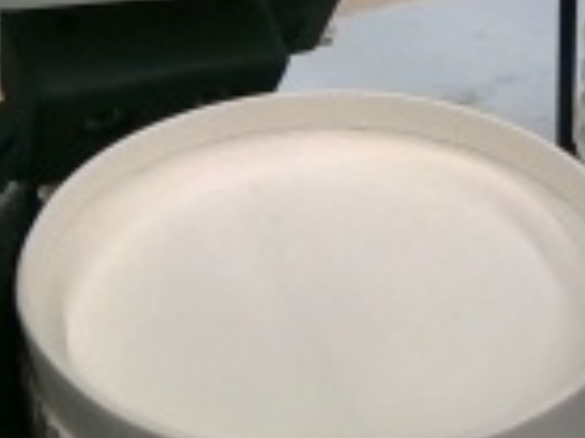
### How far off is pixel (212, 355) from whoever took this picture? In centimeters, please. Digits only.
8.0

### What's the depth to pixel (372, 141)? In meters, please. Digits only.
0.106

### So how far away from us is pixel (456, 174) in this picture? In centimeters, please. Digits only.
10.1

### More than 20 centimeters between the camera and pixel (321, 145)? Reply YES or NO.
NO.

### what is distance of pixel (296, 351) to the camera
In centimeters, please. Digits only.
8.0

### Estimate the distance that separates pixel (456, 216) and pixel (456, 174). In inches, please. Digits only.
0.3

